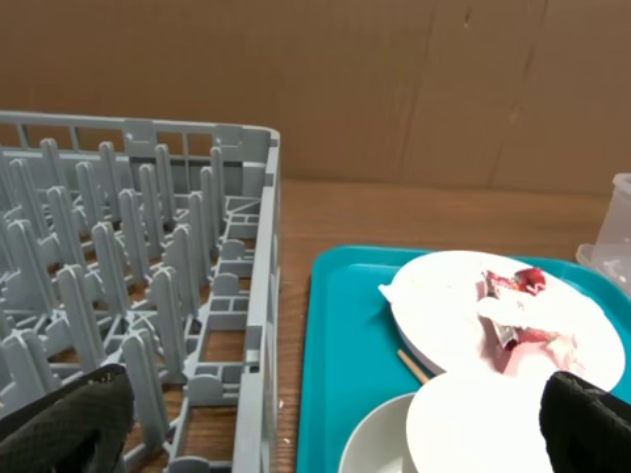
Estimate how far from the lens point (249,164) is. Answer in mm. 490 mm
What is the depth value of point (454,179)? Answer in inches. 24.7 in
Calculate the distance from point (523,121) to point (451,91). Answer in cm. 11.9 cm
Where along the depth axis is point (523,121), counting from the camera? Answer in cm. 58.4 cm
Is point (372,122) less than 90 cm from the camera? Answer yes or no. yes
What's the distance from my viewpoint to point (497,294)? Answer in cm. 34.8 cm
